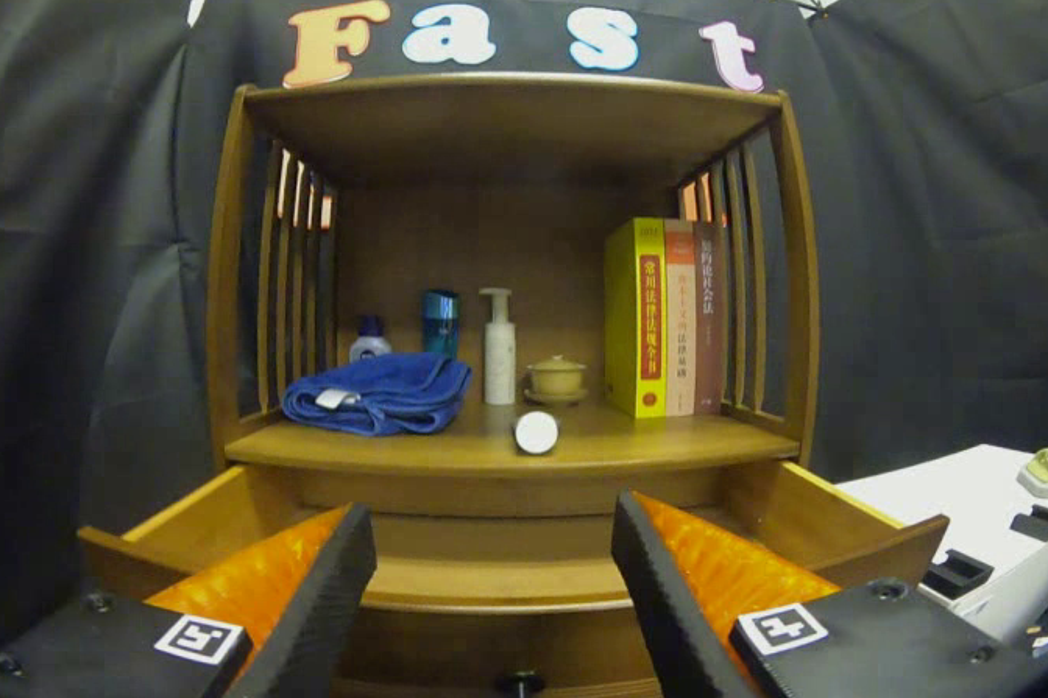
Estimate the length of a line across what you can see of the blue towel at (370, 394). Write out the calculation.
Actual span ~ 19.7 cm
Edge pixels: (284, 394), (463, 394)
Apparent span = 463 - 284 = 179 px
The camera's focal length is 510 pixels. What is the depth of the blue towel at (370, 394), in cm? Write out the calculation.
Depth = focal length * actual span / apparent span = 510 * 19.7 / 179 = 56.1 cm
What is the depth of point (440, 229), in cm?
76.7
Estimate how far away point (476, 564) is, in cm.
44.8
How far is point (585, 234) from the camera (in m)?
0.76
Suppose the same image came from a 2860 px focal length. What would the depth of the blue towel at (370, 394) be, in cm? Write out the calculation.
Depth = focal length * actual span / apparent span = 2860 * 19.7 / 179 = 314.8 cm
